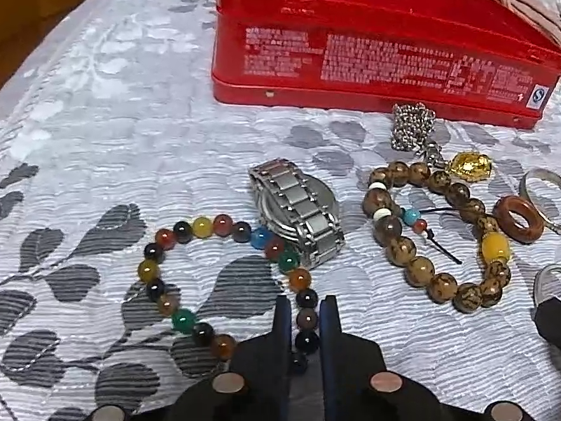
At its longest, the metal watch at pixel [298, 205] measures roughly 4.6 cm.
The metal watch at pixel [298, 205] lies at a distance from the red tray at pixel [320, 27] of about 10.5 cm.
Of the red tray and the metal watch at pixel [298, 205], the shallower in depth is the metal watch.
